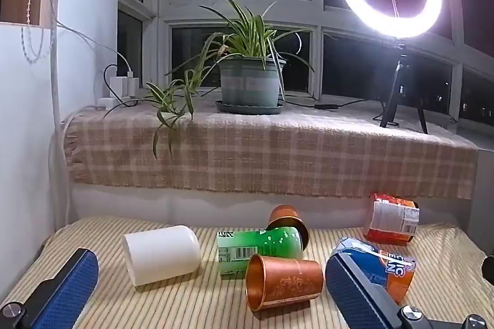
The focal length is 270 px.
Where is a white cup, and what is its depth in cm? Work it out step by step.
Pixel: (162, 261)
Opposite edges: (158, 228), (167, 279)
Apparent size = √((167 - 158)² + (279 - 228)²) = 52 px
Actual size ≈ 6.9 cm
Distance = focal length · actual size / apparent size = 270 · 6.9 / 52 = 35.8 cm
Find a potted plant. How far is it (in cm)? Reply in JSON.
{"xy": [251, 77], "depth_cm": 51.3}
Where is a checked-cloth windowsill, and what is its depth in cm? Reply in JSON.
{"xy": [271, 157], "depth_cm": 46.7}
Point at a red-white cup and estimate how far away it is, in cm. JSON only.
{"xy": [393, 223], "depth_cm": 39.2}
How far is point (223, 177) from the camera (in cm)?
48.8
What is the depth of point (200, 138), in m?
0.470
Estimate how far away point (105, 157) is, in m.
0.498
